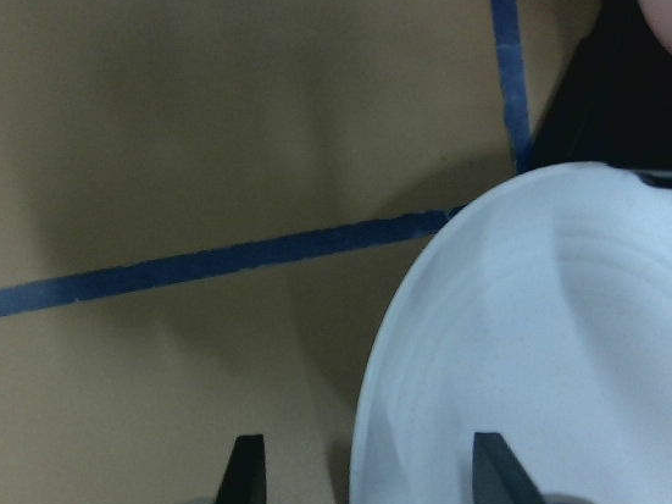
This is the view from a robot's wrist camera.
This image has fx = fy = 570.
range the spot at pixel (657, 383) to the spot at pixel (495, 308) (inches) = 3.1
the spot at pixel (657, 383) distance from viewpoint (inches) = 8.8
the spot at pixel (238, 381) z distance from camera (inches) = 8.3
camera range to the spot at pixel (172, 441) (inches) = 8.2
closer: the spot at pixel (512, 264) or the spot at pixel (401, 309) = spot at pixel (401, 309)
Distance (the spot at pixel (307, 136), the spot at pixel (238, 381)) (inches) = 3.7
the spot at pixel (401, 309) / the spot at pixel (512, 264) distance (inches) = 2.1
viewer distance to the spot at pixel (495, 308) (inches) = 8.1
